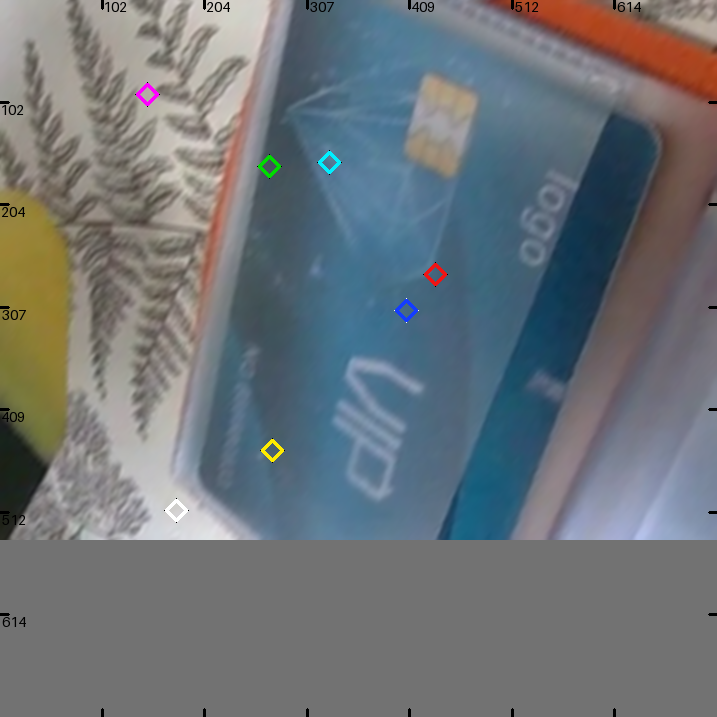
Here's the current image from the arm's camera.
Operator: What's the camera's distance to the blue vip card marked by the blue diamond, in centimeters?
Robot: approx. 12.2 cm
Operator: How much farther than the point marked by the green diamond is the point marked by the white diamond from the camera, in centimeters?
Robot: approx. 4.8 cm
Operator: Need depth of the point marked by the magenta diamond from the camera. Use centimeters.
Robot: approx. 16.3 cm
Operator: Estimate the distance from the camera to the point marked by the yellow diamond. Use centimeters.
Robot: approx. 14.4 cm
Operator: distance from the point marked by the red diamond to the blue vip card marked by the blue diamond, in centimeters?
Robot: approx. 0.7 cm
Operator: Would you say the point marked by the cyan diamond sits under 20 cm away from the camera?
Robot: yes
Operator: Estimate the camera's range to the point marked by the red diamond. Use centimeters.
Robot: approx. 11.9 cm
